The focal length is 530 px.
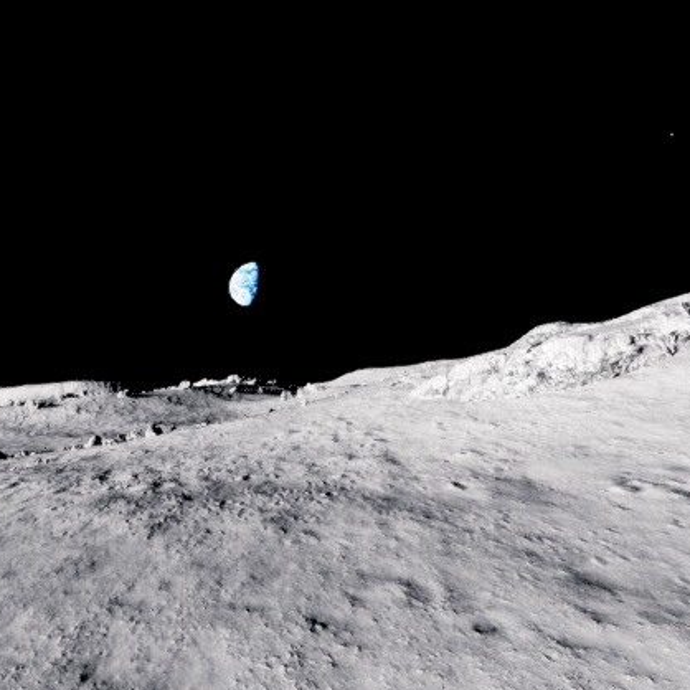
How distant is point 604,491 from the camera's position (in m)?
15.2

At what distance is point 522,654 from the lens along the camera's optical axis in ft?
27.9

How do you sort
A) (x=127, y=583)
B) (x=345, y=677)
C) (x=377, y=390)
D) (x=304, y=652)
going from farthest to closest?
(x=377, y=390) → (x=127, y=583) → (x=304, y=652) → (x=345, y=677)

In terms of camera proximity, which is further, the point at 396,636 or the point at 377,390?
the point at 377,390

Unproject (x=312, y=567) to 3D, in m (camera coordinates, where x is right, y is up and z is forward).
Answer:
(-0.78, -5.00, 11.81)

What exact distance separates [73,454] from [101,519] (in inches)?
1085

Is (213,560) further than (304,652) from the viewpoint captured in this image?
Yes

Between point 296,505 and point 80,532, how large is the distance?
640 centimetres

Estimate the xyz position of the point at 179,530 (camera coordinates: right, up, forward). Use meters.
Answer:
(-4.72, -5.27, 14.47)

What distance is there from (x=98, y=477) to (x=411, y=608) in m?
19.4

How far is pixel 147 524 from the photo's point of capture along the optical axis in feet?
49.9

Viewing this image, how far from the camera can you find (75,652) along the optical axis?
334 inches

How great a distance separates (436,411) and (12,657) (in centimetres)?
2306

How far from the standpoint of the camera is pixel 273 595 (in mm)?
10483

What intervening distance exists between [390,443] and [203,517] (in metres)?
10.5

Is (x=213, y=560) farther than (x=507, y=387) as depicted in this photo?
No

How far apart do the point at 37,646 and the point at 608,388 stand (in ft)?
78.9

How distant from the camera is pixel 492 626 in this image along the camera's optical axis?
926cm

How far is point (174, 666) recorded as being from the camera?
818 cm

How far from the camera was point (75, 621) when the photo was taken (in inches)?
372

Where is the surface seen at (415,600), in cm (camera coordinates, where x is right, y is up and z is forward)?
(127, -488, 1025)

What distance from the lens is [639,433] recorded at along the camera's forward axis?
63.7ft

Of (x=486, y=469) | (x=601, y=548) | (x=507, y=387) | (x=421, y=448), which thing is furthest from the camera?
(x=507, y=387)
